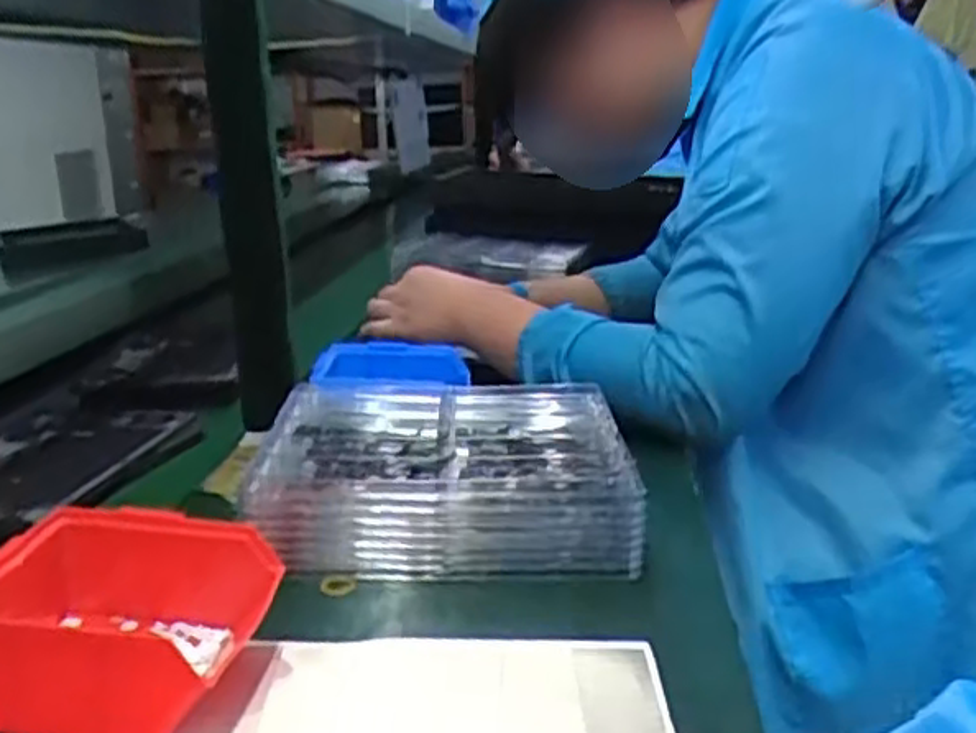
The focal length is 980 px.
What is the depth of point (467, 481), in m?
0.690
